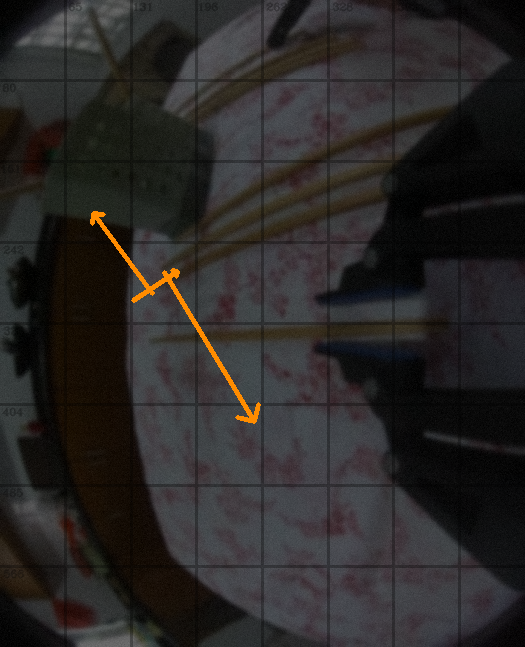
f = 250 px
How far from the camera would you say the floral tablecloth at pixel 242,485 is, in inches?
I'd estimate 6.6 inches.
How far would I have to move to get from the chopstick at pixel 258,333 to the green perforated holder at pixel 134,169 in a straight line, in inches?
My estimate is 6.4 inches.
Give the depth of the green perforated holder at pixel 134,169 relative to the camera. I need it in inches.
It's 5.8 inches away.
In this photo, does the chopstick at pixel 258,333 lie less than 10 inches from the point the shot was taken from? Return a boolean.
true
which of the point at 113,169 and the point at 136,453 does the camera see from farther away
The point at 136,453, I'd say.
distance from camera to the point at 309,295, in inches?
5.5 inches or so.
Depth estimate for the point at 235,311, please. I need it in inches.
I'd say 6.9 inches.
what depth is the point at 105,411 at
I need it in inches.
I'd estimate 41.9 inches.
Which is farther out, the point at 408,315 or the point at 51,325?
the point at 51,325
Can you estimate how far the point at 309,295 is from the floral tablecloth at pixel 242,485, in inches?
Around 6.0 inches.
